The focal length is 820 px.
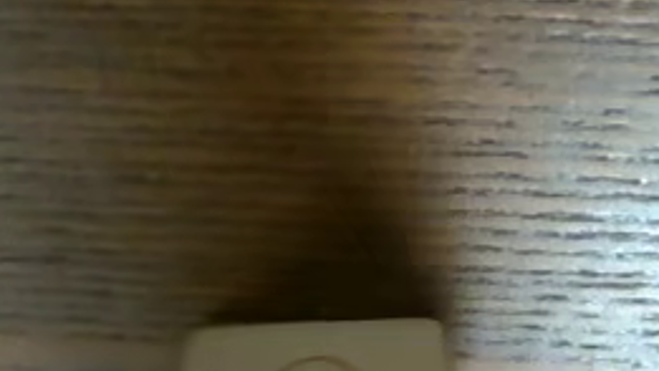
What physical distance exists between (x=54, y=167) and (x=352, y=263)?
0.04m

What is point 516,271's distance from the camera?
9.7 cm

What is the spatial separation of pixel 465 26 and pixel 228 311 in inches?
1.76

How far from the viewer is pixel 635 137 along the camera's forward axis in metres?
0.09

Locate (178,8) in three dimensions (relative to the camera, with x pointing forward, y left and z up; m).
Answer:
(0.081, 0.015, 0.018)

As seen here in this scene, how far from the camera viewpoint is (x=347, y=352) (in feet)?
0.31

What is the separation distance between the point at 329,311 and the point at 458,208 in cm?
2.1

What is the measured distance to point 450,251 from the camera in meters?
0.10

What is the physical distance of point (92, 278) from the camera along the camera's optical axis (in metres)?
0.10

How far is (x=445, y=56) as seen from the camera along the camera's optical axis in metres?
0.08

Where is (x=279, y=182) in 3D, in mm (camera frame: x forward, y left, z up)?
(91, 6, 0)

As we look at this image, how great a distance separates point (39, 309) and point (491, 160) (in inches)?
2.24

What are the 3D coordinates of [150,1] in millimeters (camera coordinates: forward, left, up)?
(80, 18, 18)

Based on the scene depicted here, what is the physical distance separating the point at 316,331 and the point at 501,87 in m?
0.04

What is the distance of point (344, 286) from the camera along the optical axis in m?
0.10

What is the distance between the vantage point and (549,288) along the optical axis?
0.323ft

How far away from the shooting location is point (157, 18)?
8.1 cm
